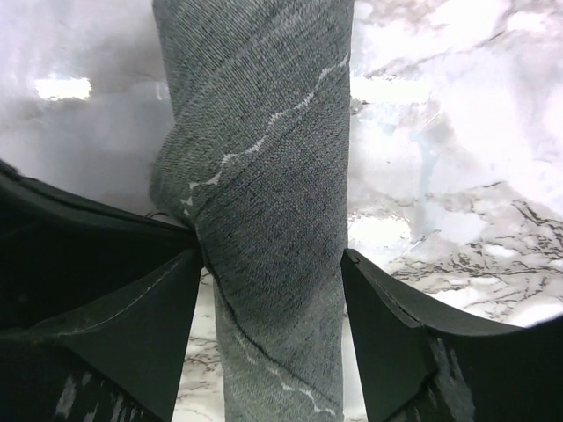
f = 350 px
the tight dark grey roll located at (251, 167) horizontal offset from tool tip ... left by 0.5 cm
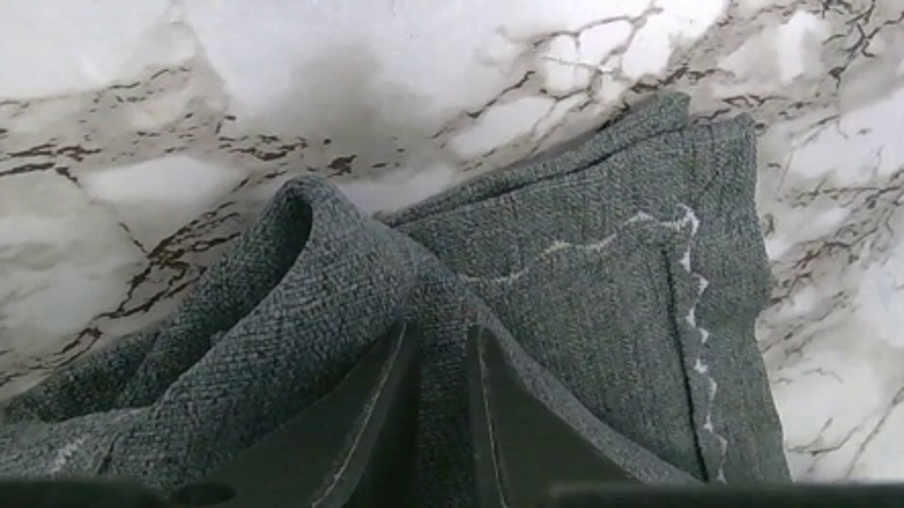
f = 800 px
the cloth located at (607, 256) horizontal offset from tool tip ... right by 3.6 cm
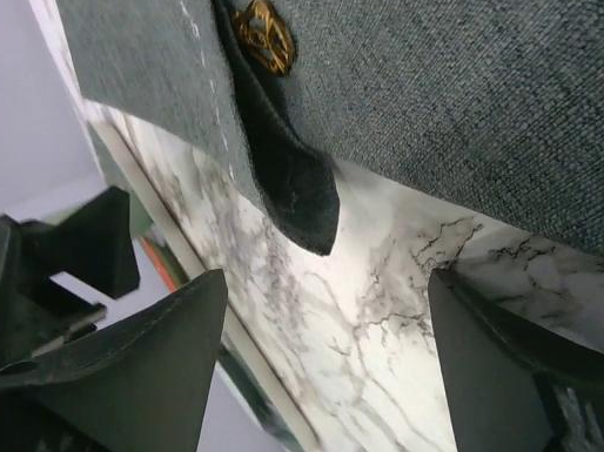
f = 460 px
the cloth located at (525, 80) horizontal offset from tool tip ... right by 4.0 cm
